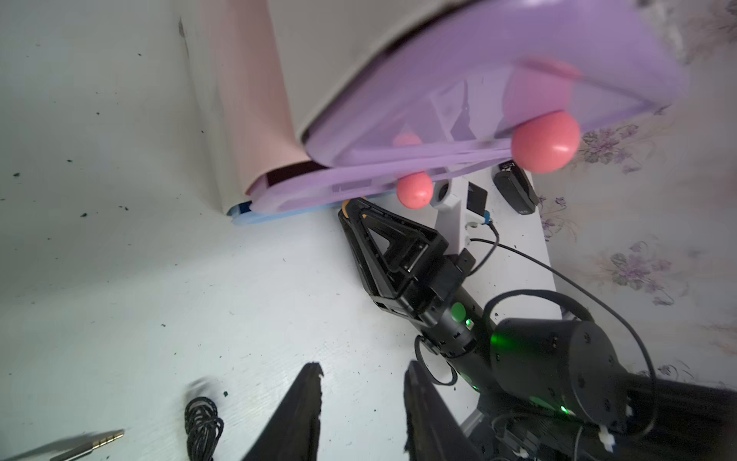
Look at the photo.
1. Please give the horizontal and the vertical move that line up the jaws with the black coil. Tell me briefly.
0.106m to the left and 0.098m down.
2. 0.017m forward along the gripper axis — would that still leave it short of the black coil?
Yes.
